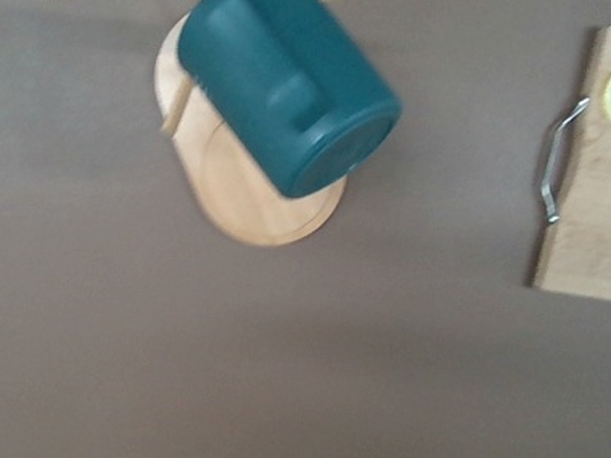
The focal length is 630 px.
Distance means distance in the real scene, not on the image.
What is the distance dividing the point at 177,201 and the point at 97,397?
205 millimetres

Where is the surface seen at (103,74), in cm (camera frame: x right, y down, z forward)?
(-17.8, -13.6, 54.4)

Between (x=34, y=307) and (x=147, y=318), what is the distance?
10.6 centimetres

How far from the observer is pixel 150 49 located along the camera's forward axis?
1.797ft

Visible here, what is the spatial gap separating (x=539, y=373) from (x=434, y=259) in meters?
0.160

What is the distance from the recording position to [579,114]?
601 mm

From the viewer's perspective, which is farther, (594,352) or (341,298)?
(594,352)

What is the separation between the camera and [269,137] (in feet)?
0.995

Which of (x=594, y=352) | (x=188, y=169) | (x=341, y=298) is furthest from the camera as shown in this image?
(x=594, y=352)

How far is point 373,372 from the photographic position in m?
0.609

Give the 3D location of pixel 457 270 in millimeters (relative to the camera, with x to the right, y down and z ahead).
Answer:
(142, 41, 610)

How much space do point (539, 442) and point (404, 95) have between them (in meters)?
0.371

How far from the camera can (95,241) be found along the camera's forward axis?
0.558 metres

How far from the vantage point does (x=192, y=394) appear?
586 millimetres

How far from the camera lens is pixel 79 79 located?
0.542m

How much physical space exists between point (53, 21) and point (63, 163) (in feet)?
0.398

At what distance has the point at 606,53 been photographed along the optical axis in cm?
58.8

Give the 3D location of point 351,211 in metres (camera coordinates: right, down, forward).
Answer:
(0.041, -0.015, 0.590)

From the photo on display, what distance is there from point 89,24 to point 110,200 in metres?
0.152

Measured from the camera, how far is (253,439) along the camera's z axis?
0.599 meters

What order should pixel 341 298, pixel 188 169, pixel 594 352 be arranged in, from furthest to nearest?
pixel 594 352 > pixel 341 298 > pixel 188 169

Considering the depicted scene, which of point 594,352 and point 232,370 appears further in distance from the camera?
point 594,352

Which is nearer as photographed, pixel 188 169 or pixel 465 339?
pixel 188 169
